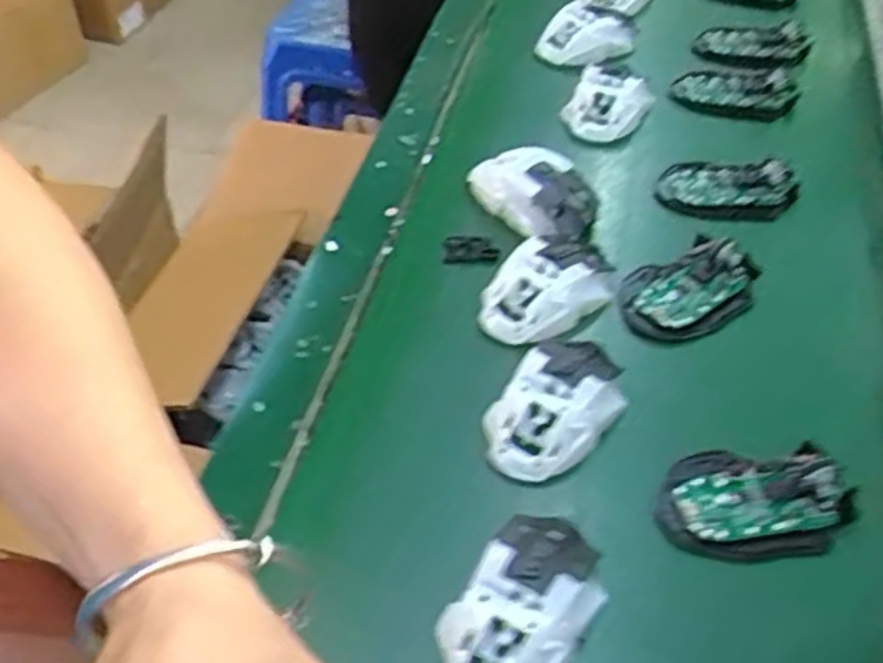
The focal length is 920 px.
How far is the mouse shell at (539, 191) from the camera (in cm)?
73.2
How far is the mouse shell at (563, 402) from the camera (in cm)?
57.9
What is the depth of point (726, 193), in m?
0.742
